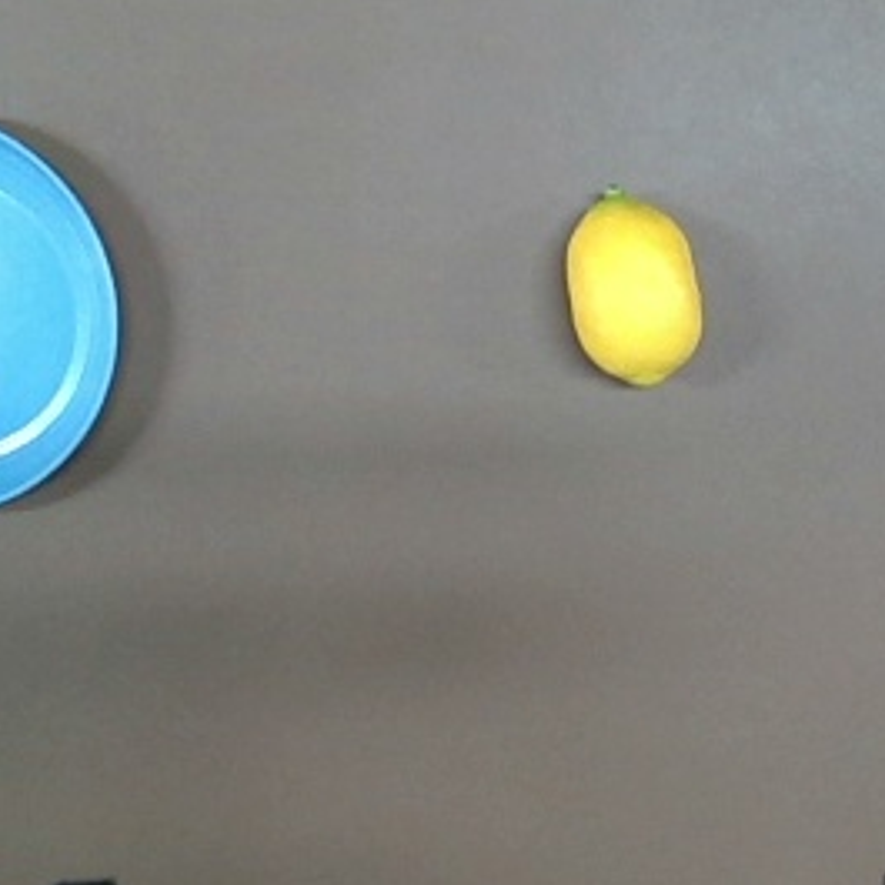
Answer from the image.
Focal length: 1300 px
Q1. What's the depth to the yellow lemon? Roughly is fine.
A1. About 57 cm

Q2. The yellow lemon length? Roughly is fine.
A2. About 8 cm

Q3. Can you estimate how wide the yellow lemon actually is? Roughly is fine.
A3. About 6 cm

